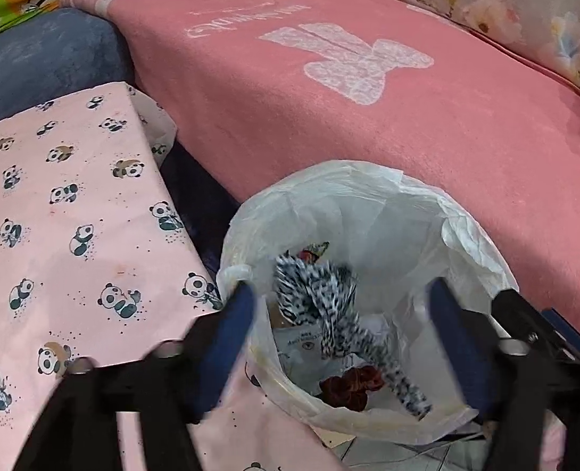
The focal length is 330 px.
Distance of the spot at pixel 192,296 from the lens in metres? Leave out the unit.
0.239
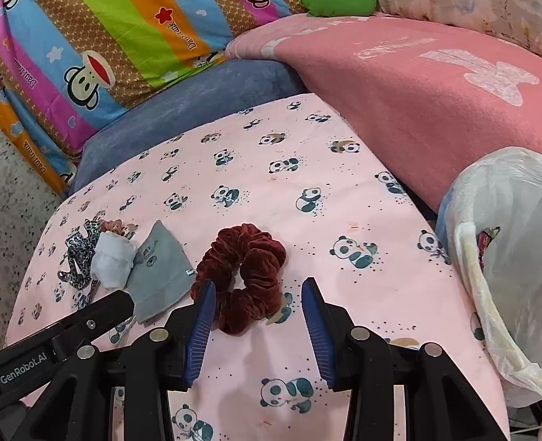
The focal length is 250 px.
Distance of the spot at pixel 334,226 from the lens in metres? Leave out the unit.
0.212
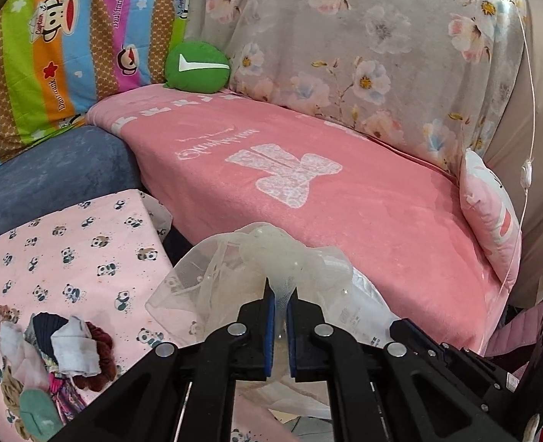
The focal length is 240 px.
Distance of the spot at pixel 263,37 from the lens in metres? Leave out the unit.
0.829
